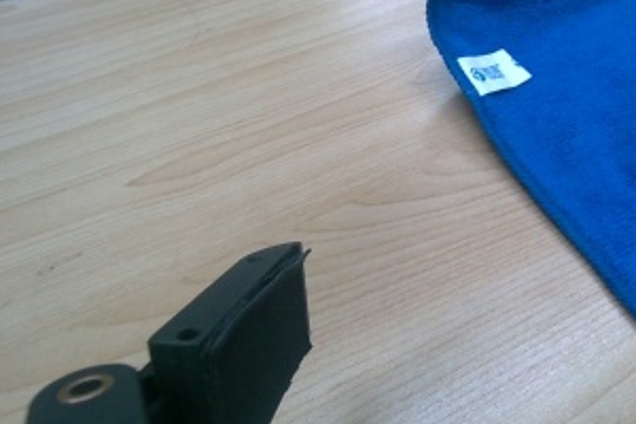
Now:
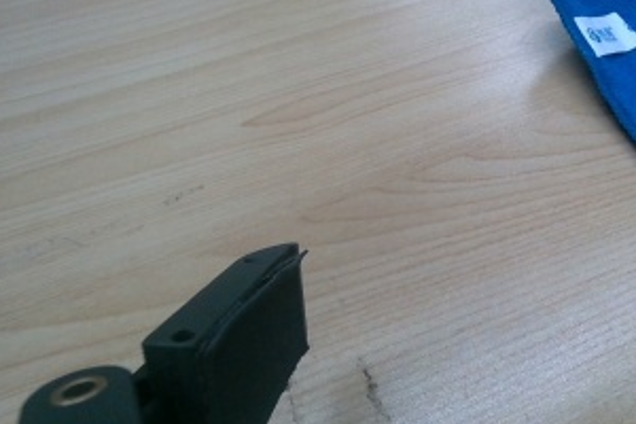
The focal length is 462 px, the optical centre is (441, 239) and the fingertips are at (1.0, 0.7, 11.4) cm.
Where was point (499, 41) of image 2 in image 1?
[392, 83]
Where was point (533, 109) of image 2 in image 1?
[422, 150]
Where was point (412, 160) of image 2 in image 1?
[299, 210]
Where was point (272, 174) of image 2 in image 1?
[155, 235]
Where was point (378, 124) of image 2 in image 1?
[267, 175]
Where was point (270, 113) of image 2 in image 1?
[157, 171]
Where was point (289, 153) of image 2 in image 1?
[174, 212]
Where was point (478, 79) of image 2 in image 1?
[369, 123]
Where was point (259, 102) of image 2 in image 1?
[147, 160]
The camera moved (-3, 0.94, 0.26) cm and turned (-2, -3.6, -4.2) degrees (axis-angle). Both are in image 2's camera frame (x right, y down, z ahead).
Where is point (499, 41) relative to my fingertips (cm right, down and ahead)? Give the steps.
In image 1: (392, 83)
Lens distortion: small
Without the rotation = (392, 83) rotated by (2, 3.6, 4.2) degrees = (433, 63)
Disparity in x = 433 − 499 = -66 px
Pixels from centre = 433 − 441 = -8 px
Depth = (focal length × move right − pixels from centre × move ahead) / disparity = (462 × (-3) − (-8) × 0.26) / (-66) = (-1386 − (-2.08)) / (-66) = -1383.92 / (-66) = 21.0 cm
Right of the camera = (x − centre x) × depth / focal length = (499 − 441) × 21.0 / 462 = 2.6 cm
Down from the camera = (y − centre y) × depth / focal length = (41 − 239) × 21.0 / 462 = -9.0 cm
Offset = (right, down, depth) − fingertips = (2.6, -9.0, 21.0) − (1.0, 0.7, 11.4) = (1.6, -9.7, 9.6) cm
Between the fingers? no
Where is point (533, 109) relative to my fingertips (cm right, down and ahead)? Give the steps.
In image 1: (422, 150)
Lens distortion: small
Without the rotation = (422, 150) rotated by (2, 3.6, 4.2) degrees = (458, 133)
Disparity in x = 458 − 533 = -75 px
Pixels from centre = 458 − 441 = 17 px
Depth = (focal length × move right − pixels from centre × move ahead) / disparity = (462 × (-3) − 17 × 0.26) / (-75) = (-1386 − 4.42) / (-75) = -1390.42 / (-75) = 18.5 cm
Right of the camera = (x − centre x) × depth / focal length = (533 − 441) × 18.5 / 462 = 3.7 cm
Down from the camera = (y − centre y) × depth / focal length = (109 − 239) × 18.5 / 462 = -5.2 cm
Offset = (right, down, depth) − fingertips = (3.7, -5.2, 18.5) − (1.0, 0.7, 11.4) = (2.7, -5.9, 7.1) cm
Between the fingers? no
